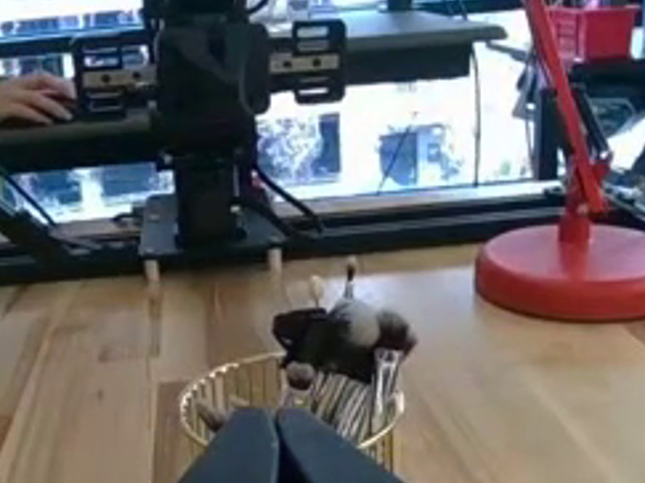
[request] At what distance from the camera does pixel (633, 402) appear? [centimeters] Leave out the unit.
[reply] 51.8
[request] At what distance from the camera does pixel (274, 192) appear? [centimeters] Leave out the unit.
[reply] 86.0
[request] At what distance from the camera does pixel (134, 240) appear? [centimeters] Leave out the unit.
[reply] 81.0
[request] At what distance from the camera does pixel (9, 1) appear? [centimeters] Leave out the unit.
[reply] 264.4
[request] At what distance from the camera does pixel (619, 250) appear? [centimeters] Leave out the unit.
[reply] 69.7
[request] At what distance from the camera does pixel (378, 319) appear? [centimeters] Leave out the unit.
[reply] 30.9
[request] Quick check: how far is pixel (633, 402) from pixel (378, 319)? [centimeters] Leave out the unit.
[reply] 26.9
